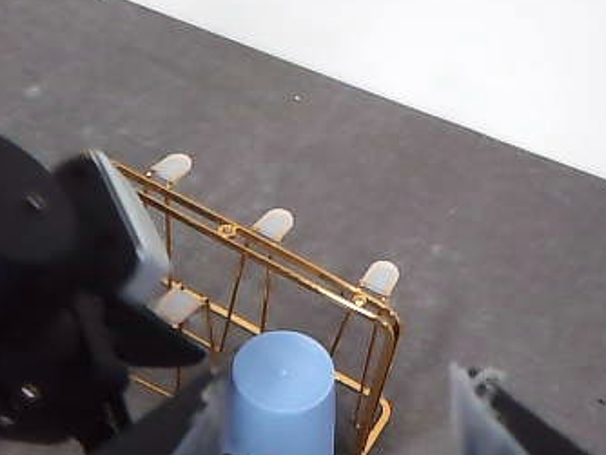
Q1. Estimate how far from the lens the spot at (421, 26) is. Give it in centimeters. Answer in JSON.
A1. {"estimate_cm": 81.9}

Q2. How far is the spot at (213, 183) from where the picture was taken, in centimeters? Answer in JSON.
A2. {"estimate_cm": 75.0}

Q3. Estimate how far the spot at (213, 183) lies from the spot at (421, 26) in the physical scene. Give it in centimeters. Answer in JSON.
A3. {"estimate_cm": 26.8}

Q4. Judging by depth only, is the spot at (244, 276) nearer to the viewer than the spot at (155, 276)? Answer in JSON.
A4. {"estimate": false}

